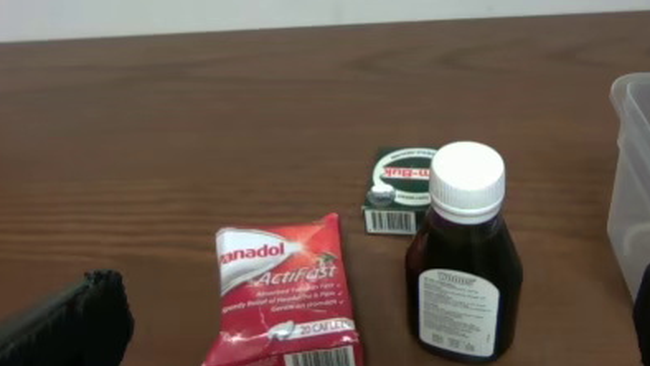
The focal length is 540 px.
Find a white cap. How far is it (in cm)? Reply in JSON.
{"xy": [466, 164], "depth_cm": 21.4}
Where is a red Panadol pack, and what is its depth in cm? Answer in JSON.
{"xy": [286, 348], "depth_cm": 23.7}
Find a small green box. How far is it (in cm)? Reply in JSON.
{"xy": [395, 205], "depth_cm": 32.5}
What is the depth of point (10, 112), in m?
0.497
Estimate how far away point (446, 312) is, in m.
0.241
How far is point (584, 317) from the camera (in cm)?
27.5
